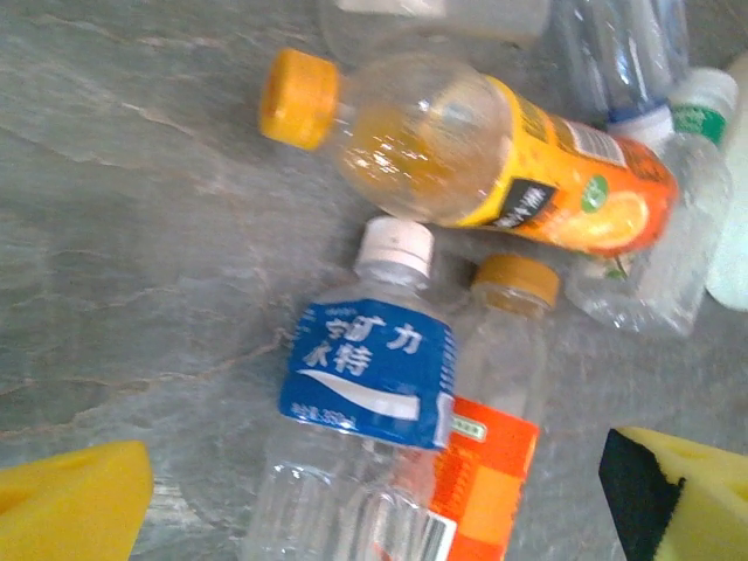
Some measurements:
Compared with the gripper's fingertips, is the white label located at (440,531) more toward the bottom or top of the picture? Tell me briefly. The white label located at (440,531) is closer to the bottom edge than the gripper's fingertips.
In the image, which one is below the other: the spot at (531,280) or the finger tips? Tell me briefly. The finger tips appear below the spot at (531,280) in the image.
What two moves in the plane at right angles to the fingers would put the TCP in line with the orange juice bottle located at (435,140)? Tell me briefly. Approximately 0.8 inches right and 1.8 inches up.
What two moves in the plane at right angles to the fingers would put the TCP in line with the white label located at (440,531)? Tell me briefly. Approximately 1.0 inches right and 3.8 inches down.
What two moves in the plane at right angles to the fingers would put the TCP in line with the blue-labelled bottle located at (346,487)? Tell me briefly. Approximately 0.3 inches left and 2.1 inches down.
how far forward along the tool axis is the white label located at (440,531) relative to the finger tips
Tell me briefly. 2.0 inches forward.
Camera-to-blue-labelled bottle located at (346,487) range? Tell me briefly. Estimated at 5.8 inches.
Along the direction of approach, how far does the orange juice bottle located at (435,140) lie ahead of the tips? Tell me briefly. About 3.8 inches along the axis.
